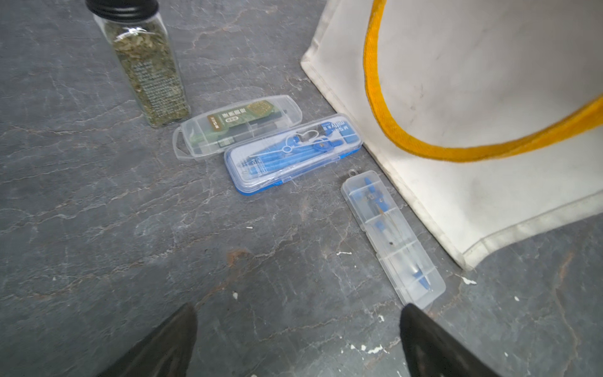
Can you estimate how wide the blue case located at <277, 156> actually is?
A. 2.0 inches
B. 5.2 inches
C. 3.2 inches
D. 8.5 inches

A.

